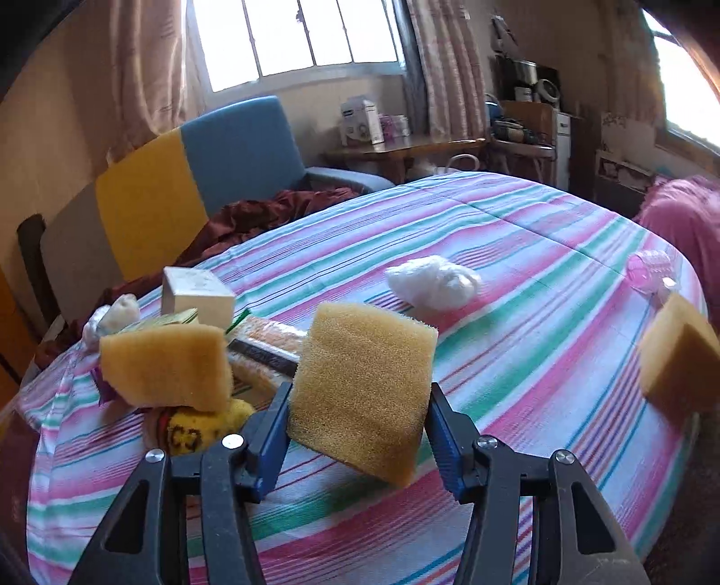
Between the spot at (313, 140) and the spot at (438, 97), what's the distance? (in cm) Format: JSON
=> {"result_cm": 70.6}
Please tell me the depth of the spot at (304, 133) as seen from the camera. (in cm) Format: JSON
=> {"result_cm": 107.4}
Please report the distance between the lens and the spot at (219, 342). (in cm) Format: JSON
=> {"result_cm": 10.9}
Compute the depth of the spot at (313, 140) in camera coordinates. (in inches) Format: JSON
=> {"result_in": 43.6}
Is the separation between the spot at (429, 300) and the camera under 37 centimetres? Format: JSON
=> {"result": true}
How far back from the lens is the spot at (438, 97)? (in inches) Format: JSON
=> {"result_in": 42.6}
